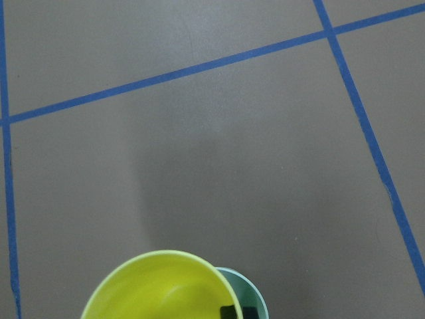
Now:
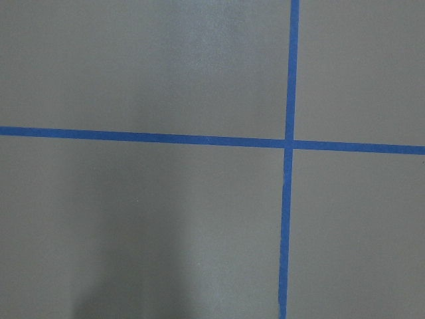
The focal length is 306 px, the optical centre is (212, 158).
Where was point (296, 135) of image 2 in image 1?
[333, 22]
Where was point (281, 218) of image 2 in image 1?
[350, 99]
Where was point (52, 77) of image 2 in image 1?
[99, 48]
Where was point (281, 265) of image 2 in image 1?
[369, 144]
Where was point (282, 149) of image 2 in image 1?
[325, 38]
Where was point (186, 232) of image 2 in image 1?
[259, 142]
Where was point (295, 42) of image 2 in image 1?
out of view
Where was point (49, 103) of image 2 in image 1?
[101, 69]
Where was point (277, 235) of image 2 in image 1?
[352, 116]
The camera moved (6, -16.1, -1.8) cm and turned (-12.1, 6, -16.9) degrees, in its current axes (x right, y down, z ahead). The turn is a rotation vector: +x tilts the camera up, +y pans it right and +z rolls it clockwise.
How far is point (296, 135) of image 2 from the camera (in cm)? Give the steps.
In image 1: (333, 22)
Lens distortion: small
Corrected for the turn = (333, 22) rotated by (12.1, -6, 16.9) degrees = (354, -14)
Disparity in y = -14 - 135 = -149 px
Pixels from centre = -14 - 158 = -172 px
Depth = (focal length * move down - pixels from centre * move ahead) / disparity = (306 * (-16.1) - (-172) * (-1.8)) / (-149) = (-4926.6 - 309.6) / (-149) = -5236.2 / (-149) = 35.1 cm
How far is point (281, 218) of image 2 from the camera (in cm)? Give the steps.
In image 1: (350, 99)
Lens distortion: small
Corrected for the turn = (350, 99) rotated by (12.1, -6, 16.9) degrees = (340, 73)
Disparity in y = 73 - 218 = -145 px
Pixels from centre = 73 - 158 = -85 px
Depth = (focal length * move down - pixels from centre * move ahead) / disparity = (306 * (-16.1) - (-85) * (-1.8)) / (-145) = (-4926.6 - 153) / (-145) = -5079.6 / (-145) = 35.0 cm
